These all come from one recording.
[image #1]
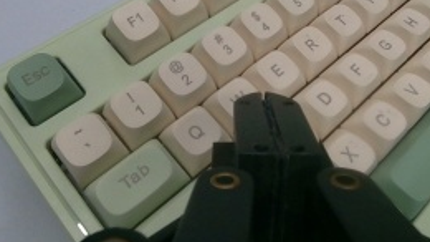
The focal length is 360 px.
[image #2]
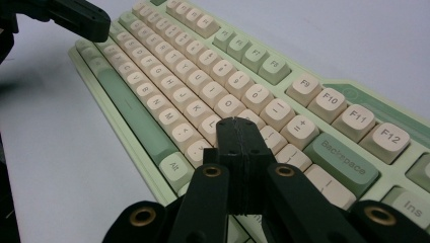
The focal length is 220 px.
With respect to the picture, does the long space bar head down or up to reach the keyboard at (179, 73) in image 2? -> up
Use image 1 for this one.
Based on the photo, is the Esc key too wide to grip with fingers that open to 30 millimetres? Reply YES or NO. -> NO
